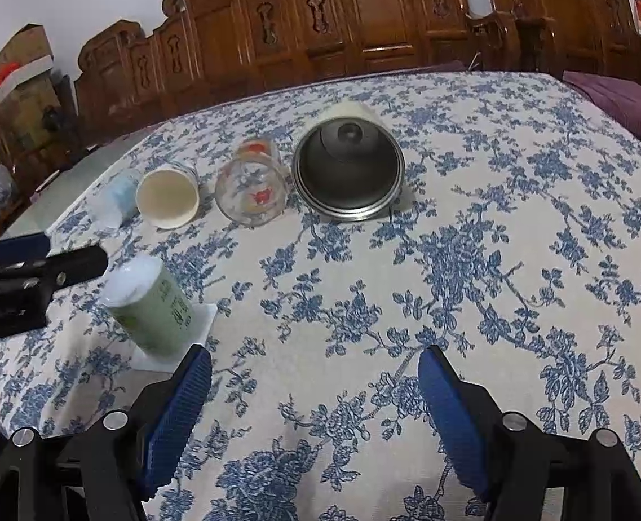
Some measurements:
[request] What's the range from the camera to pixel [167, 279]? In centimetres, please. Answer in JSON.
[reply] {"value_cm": 20.7}
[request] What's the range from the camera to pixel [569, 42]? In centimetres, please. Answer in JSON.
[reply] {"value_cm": 91.4}
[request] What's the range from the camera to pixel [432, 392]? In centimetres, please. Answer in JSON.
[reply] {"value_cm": 10.4}
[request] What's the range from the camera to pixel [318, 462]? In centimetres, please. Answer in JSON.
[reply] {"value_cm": 15.2}
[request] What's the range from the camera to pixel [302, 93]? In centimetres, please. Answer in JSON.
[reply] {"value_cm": 70.0}
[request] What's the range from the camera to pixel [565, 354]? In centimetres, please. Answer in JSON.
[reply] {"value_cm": 15.8}
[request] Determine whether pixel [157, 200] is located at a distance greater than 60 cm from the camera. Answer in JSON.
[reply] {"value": false}
